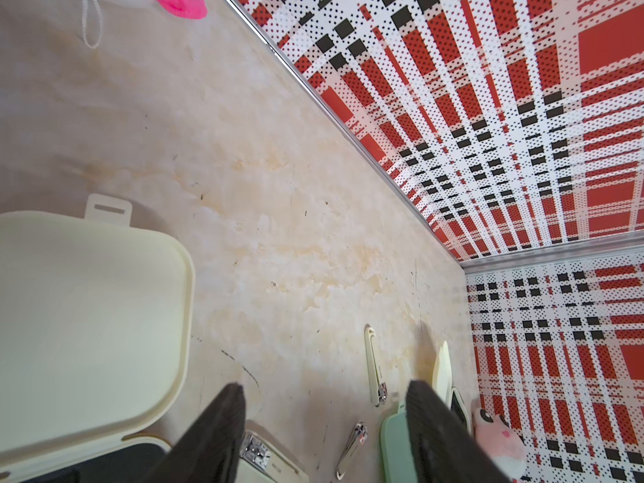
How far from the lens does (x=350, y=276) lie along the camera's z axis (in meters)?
0.39

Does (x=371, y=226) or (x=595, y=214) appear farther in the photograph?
(x=595, y=214)

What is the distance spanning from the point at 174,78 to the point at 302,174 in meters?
0.16

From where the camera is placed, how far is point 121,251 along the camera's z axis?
0.16 meters

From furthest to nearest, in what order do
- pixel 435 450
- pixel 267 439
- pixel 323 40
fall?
pixel 323 40, pixel 267 439, pixel 435 450

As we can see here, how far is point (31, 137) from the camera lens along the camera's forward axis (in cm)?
16.2

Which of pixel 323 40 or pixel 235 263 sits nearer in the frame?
pixel 235 263

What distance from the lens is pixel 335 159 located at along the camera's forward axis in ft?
1.37

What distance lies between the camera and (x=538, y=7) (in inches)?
12.99

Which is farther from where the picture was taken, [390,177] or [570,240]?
[570,240]

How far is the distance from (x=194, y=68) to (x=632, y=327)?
0.97 metres

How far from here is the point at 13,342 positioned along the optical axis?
13.1 centimetres

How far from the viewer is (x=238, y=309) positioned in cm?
24.5

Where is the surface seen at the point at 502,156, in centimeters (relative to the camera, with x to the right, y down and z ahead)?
(34.5, -15.3, 54.6)

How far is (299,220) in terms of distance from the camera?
32.9cm

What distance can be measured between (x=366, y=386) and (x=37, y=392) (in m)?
0.31

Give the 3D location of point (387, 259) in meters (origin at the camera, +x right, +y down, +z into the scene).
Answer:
(0.110, 0.027, 0.484)

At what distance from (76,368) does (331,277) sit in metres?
0.25

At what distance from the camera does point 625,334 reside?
658mm

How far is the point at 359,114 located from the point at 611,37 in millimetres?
328

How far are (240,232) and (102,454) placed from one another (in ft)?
0.53

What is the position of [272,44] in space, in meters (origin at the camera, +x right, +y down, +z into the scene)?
(-0.069, -0.260, 0.397)

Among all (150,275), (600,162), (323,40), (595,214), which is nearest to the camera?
(150,275)
